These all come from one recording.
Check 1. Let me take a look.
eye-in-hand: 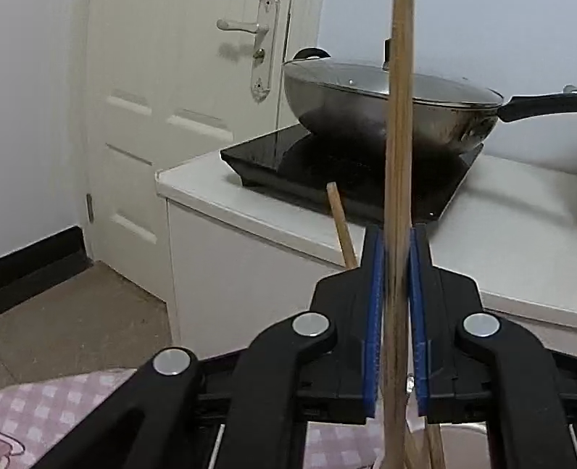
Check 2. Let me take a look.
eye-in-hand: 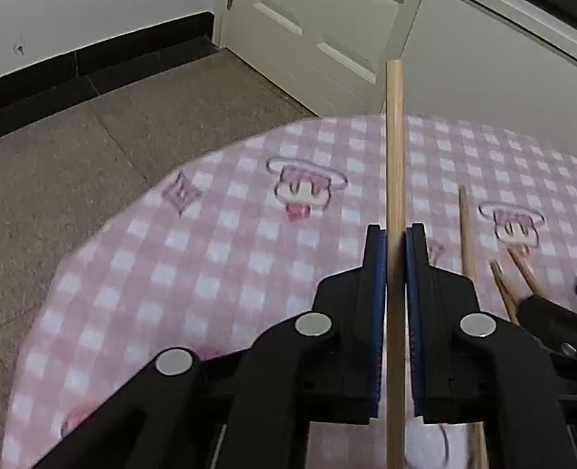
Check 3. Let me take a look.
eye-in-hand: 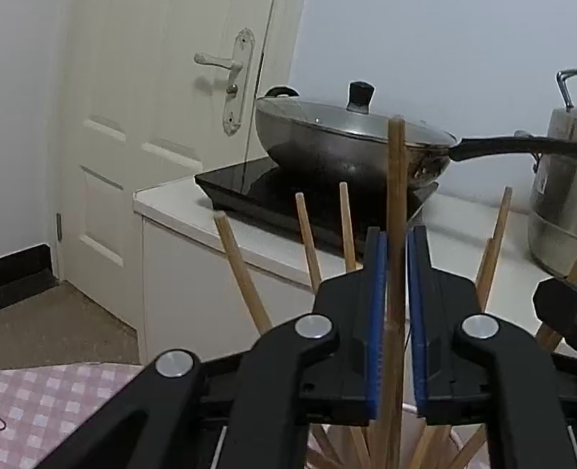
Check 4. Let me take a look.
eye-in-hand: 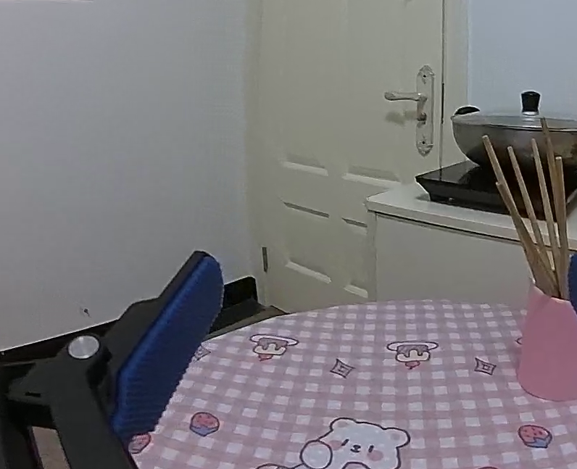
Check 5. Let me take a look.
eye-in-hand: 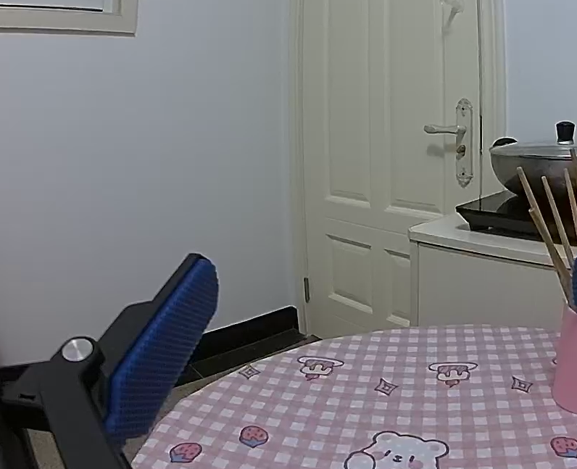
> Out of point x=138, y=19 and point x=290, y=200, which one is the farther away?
Point x=290, y=200.
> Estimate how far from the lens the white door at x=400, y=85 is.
53.0in.
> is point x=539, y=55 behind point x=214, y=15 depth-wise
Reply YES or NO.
NO.
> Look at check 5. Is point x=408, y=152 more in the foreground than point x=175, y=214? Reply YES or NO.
YES.
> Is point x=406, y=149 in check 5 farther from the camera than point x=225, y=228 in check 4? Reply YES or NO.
NO.
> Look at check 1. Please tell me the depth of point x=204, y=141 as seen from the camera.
45.4in.
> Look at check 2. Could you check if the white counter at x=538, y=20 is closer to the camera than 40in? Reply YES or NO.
YES.
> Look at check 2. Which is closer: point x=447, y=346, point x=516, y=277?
Point x=447, y=346.
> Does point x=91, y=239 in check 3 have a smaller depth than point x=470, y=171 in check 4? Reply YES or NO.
NO.
